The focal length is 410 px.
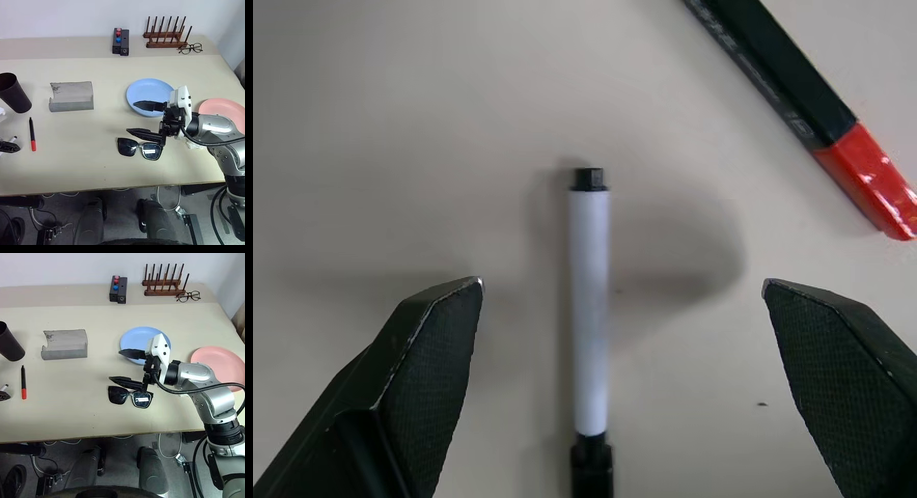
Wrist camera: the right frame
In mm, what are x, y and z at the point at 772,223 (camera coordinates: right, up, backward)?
(48, 8, -104)

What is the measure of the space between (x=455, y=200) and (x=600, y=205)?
0.04 meters

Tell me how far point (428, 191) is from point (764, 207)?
8.4 centimetres

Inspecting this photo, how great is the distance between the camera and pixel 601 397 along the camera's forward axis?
0.11 metres

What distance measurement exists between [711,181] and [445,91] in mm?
67

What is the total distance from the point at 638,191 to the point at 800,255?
0.154ft

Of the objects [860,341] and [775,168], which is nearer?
[860,341]

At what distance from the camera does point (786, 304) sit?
0.09m

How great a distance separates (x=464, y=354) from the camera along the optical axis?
0.09 m

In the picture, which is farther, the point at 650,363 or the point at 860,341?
the point at 650,363

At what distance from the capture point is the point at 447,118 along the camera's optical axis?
9.5 centimetres

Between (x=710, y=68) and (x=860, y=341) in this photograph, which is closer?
(x=860, y=341)

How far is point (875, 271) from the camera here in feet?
0.36

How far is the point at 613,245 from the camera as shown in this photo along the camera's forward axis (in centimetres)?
10.3

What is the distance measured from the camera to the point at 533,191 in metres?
0.10

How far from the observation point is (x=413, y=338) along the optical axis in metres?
0.07

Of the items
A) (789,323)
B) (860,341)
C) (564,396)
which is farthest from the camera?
(564,396)

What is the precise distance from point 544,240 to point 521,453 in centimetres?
6.3

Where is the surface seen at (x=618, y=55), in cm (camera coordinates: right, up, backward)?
(0.8, 4.7, -9.4)

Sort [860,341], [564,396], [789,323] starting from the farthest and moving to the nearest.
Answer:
1. [564,396]
2. [789,323]
3. [860,341]

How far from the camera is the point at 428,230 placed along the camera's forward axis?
0.10m

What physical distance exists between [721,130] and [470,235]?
0.220ft

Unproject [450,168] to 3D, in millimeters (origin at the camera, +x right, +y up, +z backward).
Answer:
(-33, 21, -98)
